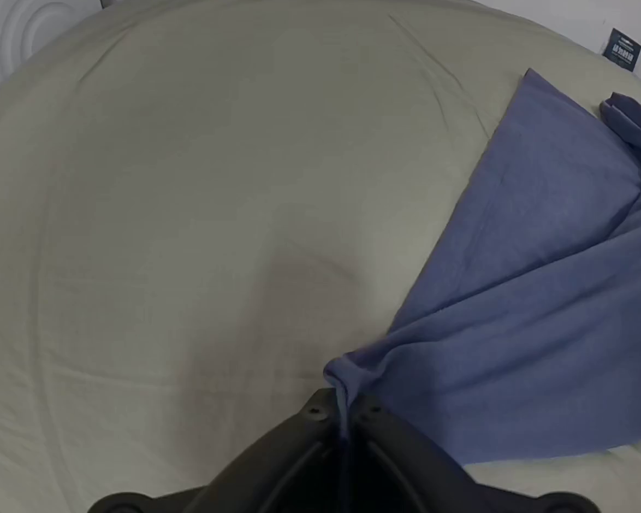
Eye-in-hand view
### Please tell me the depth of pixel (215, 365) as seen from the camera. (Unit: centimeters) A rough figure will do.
12 centimeters

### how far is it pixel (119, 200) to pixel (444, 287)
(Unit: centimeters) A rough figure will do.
20 centimeters

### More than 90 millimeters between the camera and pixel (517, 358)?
yes

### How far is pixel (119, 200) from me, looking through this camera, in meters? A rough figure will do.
0.18 meters

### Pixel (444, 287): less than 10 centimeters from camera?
no

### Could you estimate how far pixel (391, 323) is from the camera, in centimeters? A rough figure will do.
14 centimeters

